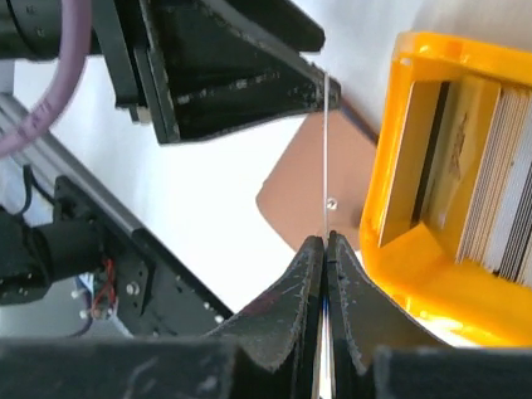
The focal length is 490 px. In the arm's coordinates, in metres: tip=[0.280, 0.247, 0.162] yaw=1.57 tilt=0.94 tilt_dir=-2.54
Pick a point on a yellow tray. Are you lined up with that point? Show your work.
Yellow tray: at (492, 311)
Where the gripper would land if it went straight down: (470, 194)
Error right in the image: about 0.022 m
Error up in the image: about -0.046 m
Image right, in the arm's axes = (cos(yaw), sin(yaw)) = (cos(1.57), sin(1.57)) = (0.001, 1.000)
Image up, in the arm's axes = (-sin(yaw), cos(yaw)) = (-1.000, 0.001)
Move = error right * image right + error up * image up = 0.022 * (0.001, 1.000) + (-0.046) * (-1.000, 0.001) = (0.046, 0.022) m
New position = tip + move = (0.280, 0.247) + (0.046, 0.022) = (0.326, 0.269) m
Length of the move = sqrt(0.046^2 + 0.022^2) = 0.051 m
Lined up (within 0.02 m)? 0.051 >= 0.02, so no
